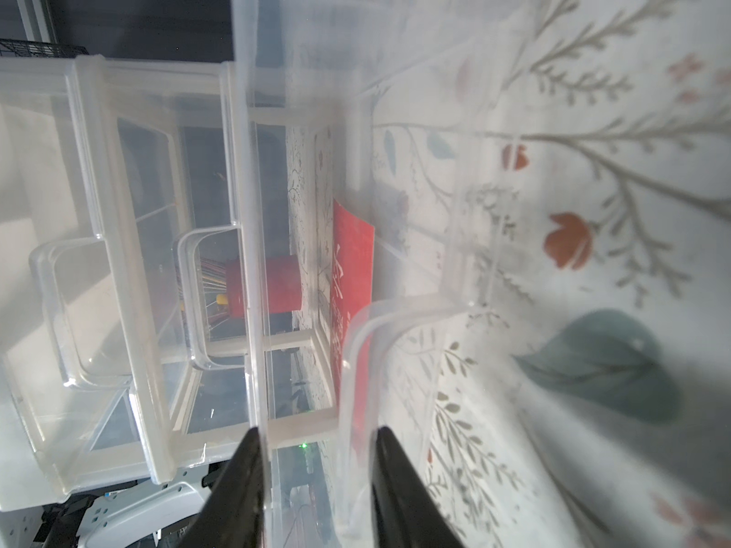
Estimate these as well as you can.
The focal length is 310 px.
The depth of the surface at x=555, y=350 exceeds that of the surface at x=649, y=86 by 0.8 inches.
Between the surface at x=609, y=479 and the surface at x=33, y=32, the nearer to the camera turns out to be the surface at x=609, y=479.
Of the two, the surface at x=423, y=479 and the surface at x=478, y=357, the one nearest the camera is the surface at x=478, y=357.
From where the picture was taken, the surface at x=557, y=191 is about 3.0 inches away.
Taking depth into account, the surface at x=609, y=479 and the surface at x=557, y=191 are 2.2 inches apart.
